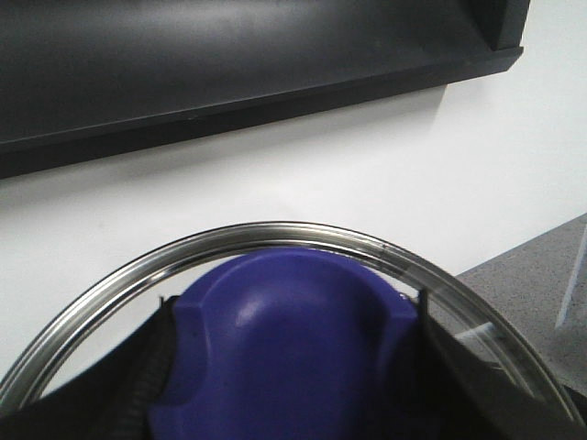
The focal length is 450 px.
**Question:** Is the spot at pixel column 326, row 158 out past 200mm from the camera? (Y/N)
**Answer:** Y

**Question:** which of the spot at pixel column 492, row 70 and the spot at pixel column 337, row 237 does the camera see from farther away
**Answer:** That would be the spot at pixel column 492, row 70.

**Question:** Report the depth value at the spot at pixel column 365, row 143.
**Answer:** Somewhere near 455mm.

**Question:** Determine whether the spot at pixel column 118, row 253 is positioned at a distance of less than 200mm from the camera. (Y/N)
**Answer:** N

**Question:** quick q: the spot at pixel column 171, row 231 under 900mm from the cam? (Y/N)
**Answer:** Y

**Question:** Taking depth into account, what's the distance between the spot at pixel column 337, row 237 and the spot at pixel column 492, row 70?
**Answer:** roughly 318mm

